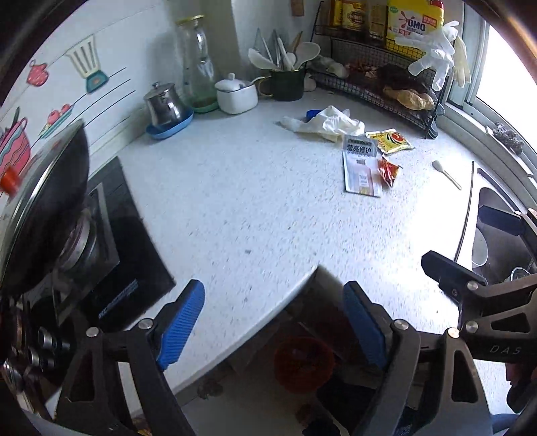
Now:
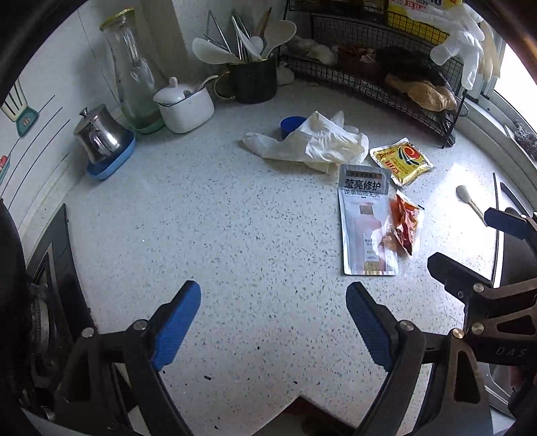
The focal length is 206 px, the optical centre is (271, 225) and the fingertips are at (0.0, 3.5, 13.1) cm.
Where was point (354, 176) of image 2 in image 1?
[353, 143]
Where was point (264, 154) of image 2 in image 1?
[294, 129]
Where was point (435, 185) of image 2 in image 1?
[414, 158]
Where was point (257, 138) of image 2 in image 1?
[290, 120]
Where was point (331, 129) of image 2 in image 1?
[339, 115]
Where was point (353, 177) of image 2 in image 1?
[352, 143]
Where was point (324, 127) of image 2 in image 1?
[335, 113]
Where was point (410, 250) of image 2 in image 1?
[391, 185]
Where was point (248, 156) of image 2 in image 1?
[282, 130]
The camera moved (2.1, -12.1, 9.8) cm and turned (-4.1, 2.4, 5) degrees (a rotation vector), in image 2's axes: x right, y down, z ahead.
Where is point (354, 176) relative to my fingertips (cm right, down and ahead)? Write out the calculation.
Match in image 1: (353, 143)
Lens distortion: too large to triangulate
Depth: about 21.2 cm
Right of the camera: about 9.2 cm
Down from the camera: about -5.4 cm
From the fingertips = (right, down, depth) - fingertips = (9.2, -5.4, 21.2) - (0.0, 3.5, 13.1) = (9.2, -8.9, 8.1) cm
Between the fingers? no
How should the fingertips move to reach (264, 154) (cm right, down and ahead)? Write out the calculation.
Match in image 1: (294, 129)
Lens distortion: too large to triangulate
Depth: about 25.6 cm
Right of the camera: about -0.9 cm
Down from the camera: about -9.1 cm
From the fingertips = (right, down, depth) - fingertips = (-0.9, -9.1, 25.6) - (0.0, 3.5, 13.1) = (-0.9, -12.6, 12.5) cm
Between the fingers? no
